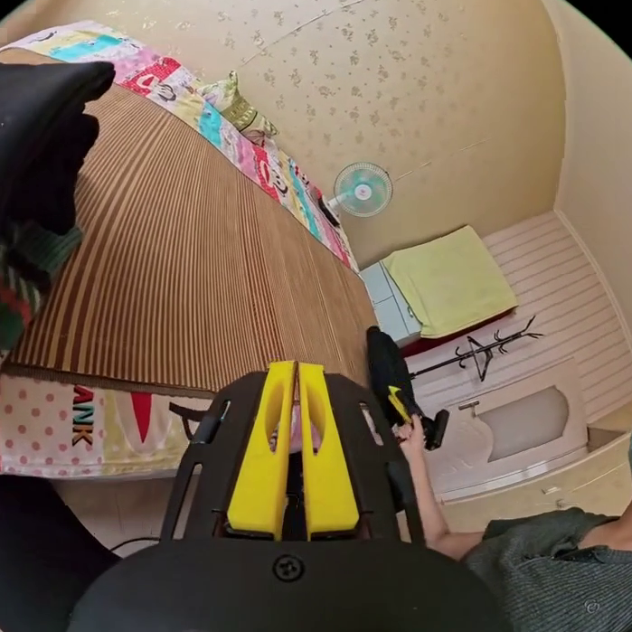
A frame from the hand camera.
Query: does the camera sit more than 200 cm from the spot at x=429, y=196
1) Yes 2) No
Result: 1) Yes
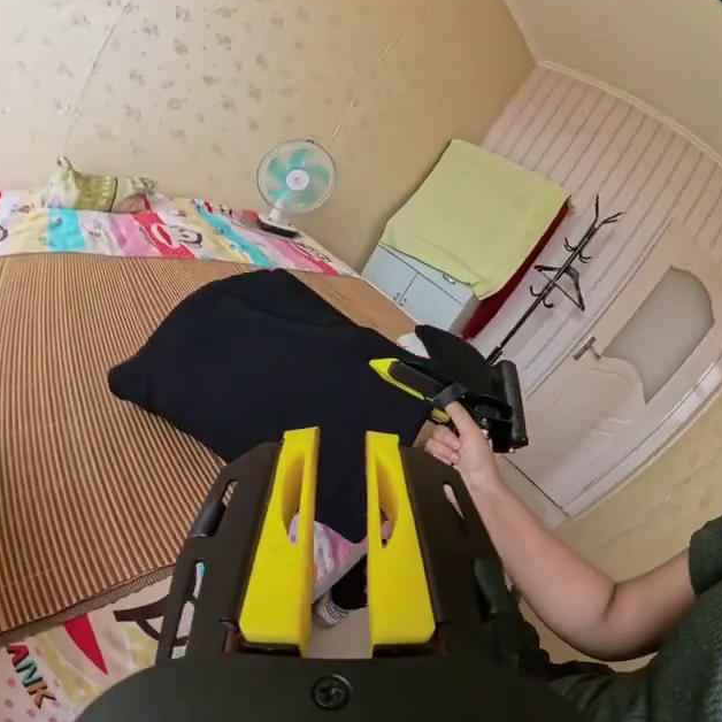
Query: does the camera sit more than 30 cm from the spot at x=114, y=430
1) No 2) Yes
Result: 2) Yes
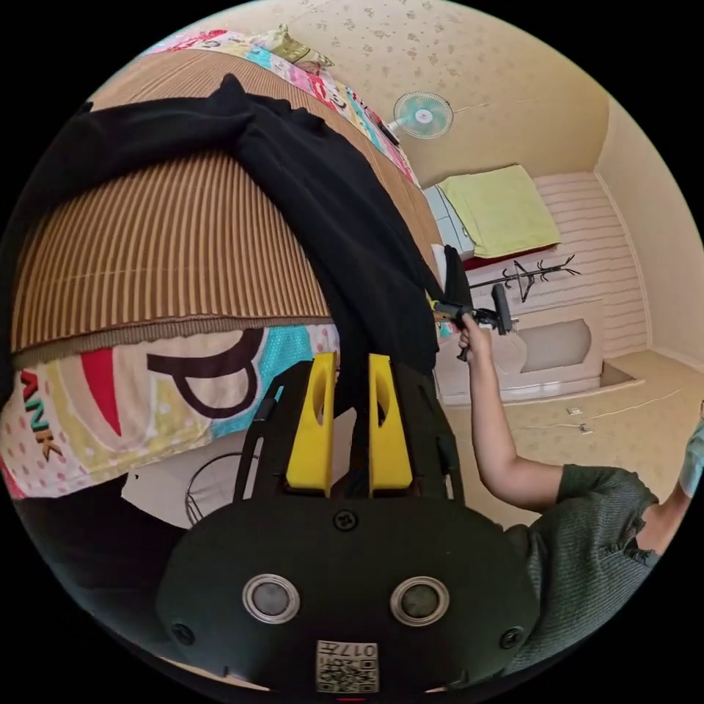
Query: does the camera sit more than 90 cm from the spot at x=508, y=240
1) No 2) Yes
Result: 2) Yes
